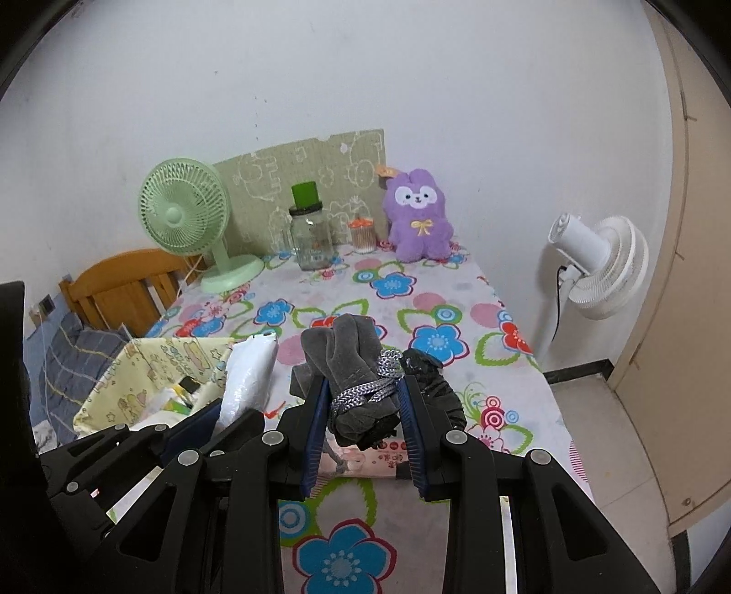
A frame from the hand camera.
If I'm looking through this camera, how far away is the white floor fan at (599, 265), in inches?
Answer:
19.5 in.
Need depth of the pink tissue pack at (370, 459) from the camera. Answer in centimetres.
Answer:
23.6 cm.
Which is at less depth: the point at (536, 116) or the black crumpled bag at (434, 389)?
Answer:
The black crumpled bag at (434, 389).
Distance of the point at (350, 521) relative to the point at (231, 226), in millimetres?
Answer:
735 mm.
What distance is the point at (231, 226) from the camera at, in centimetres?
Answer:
68.7 cm.
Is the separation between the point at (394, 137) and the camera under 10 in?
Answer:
No.
